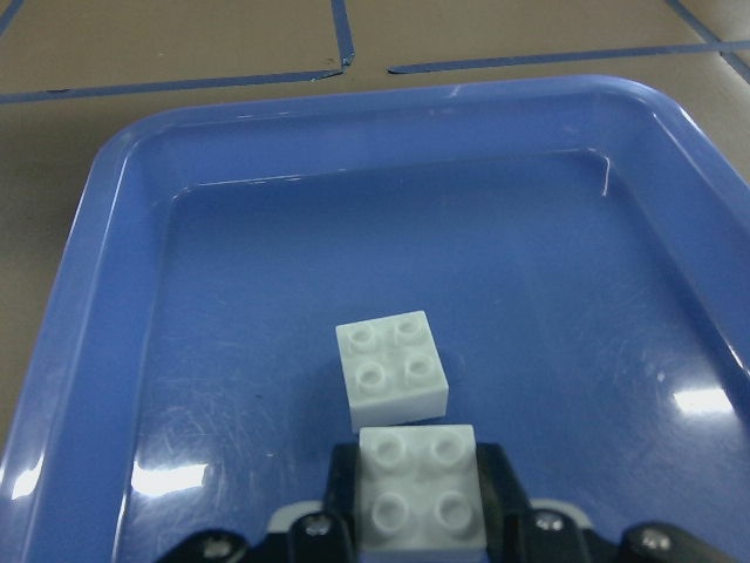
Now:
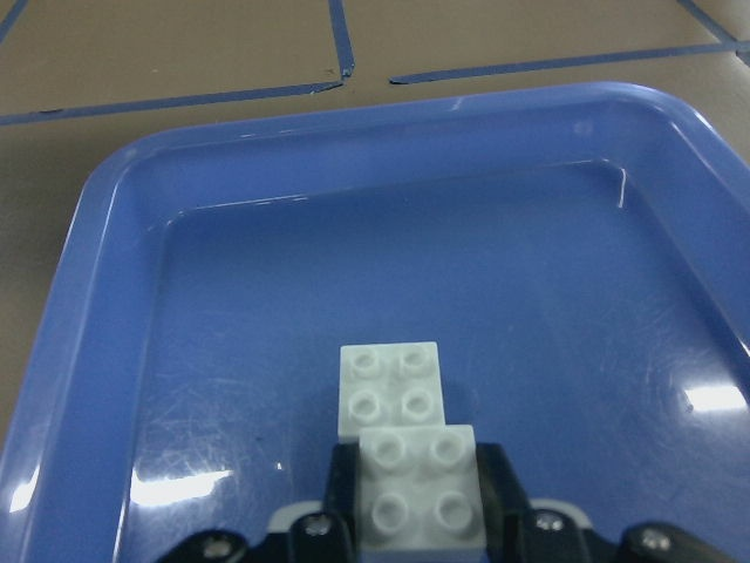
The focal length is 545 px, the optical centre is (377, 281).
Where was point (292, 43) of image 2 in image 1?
[294, 32]
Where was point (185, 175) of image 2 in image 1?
[191, 153]
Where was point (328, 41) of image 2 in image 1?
[329, 31]
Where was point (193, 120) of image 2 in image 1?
[198, 102]
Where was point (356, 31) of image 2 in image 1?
[357, 22]
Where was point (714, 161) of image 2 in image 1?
[691, 150]
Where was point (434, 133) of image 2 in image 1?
[429, 119]
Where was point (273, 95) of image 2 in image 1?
[275, 81]
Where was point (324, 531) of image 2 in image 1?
on the gripper
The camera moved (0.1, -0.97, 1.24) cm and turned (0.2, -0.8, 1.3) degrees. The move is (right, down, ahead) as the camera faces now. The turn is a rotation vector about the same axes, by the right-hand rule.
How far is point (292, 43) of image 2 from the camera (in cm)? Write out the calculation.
In image 1: (294, 32)
Lens distortion: small
Corrected for the turn = (294, 32) rotated by (-0.2, 0.8, -1.3) degrees = (296, 37)
Shift in y = 37 - 43 = -6 px, too small to triangulate
Depth ~ 36.3 cm
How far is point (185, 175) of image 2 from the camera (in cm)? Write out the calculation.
In image 1: (191, 153)
Lens distortion: small
Corrected for the turn = (191, 153) rotated by (-0.2, 0.8, -1.3) degrees = (197, 160)
Shift in y = 160 - 175 = -15 px
Pixels from centre = 160 - 281 = -121 px
Depth = (focal length * move down - pixels from centre * move ahead) / shift = (545 * (-0.97) - (-121) * 1.24) / (-15) = (-528.65 - (-150.04)) / (-15) = -378.61 / (-15) = 25.2 cm
